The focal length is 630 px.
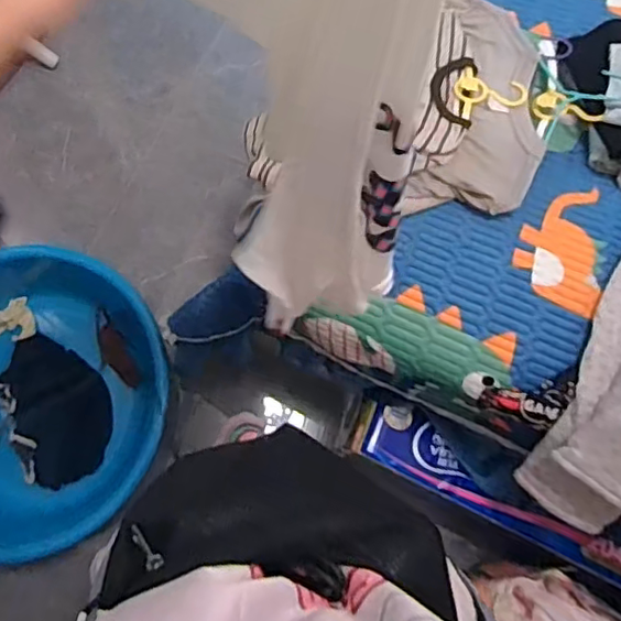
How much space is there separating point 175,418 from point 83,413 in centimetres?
21.9

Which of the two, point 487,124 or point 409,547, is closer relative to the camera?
point 409,547

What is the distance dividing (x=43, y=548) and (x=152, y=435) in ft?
1.08

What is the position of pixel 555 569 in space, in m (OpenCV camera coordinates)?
(0.374, 0.398, 1.197)

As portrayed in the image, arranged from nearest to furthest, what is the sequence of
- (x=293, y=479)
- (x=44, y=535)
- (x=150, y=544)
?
1. (x=150, y=544)
2. (x=293, y=479)
3. (x=44, y=535)

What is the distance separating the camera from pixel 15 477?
1.28 metres

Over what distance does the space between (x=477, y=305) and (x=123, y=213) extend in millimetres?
879

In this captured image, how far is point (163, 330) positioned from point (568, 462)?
0.67 meters

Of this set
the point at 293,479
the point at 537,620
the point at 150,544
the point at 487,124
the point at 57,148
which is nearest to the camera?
the point at 150,544

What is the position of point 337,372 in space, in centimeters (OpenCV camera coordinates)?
(3.8, 10.6, 123.7)

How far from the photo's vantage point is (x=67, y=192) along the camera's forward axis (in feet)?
4.80

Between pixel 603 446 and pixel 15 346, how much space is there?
108.3 centimetres

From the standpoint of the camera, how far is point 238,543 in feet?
1.46

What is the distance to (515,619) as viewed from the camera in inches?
44.20

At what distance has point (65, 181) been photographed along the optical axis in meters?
1.46

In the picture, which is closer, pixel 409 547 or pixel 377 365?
pixel 409 547

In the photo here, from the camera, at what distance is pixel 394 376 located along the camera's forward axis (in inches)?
41.33

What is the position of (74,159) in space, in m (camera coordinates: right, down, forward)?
(-0.601, -0.380, 1.479)

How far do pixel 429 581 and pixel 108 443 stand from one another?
3.388ft

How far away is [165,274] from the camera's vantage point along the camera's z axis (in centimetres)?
147.4

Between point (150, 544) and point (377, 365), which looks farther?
point (377, 365)

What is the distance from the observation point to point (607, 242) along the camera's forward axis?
3.427 ft

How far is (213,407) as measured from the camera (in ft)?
4.27
